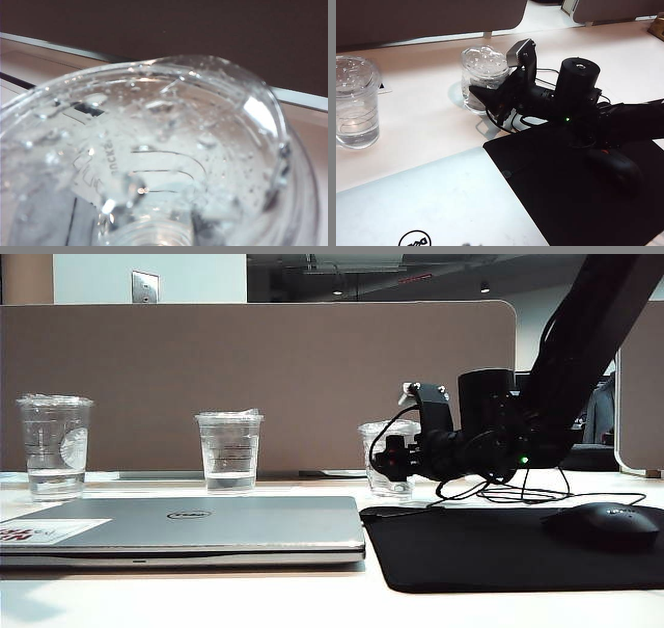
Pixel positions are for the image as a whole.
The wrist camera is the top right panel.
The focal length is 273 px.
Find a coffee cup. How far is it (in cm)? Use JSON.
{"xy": [479, 75], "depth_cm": 48.1}
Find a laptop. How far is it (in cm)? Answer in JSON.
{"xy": [422, 230], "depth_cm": 36.7}
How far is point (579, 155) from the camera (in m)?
0.54
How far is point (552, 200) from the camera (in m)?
0.45
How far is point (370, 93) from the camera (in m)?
0.38
